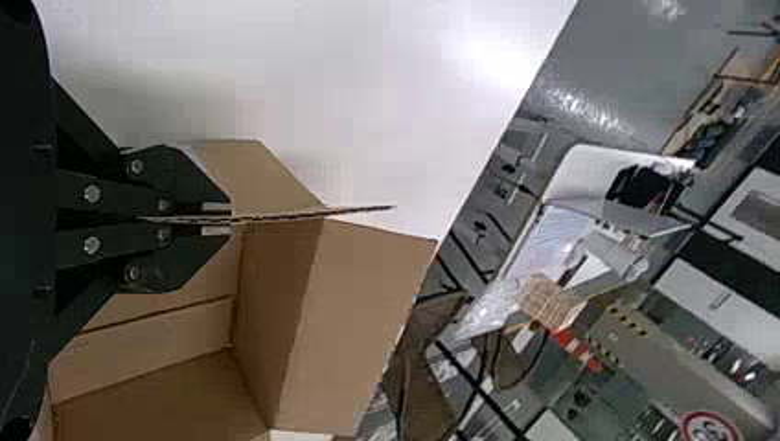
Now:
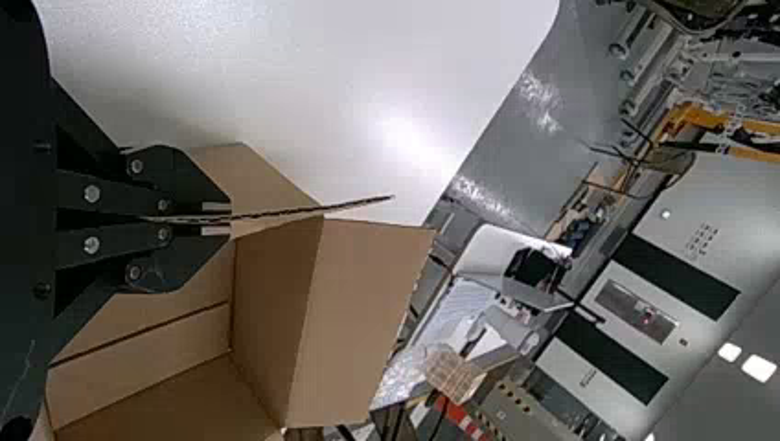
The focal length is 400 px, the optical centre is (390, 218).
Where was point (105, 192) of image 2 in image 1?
on the gripper
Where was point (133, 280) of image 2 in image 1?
on the gripper
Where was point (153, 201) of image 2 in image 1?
on the gripper
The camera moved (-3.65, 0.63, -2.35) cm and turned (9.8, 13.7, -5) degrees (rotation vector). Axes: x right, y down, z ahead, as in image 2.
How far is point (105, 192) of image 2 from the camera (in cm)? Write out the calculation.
Match in image 1: it moves with the camera, so can't triangulate
Estimated depth ≈ 12.1 cm
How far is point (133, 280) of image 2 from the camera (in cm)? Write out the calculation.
Match in image 1: it moves with the camera, so can't triangulate
Estimated depth ≈ 13.6 cm
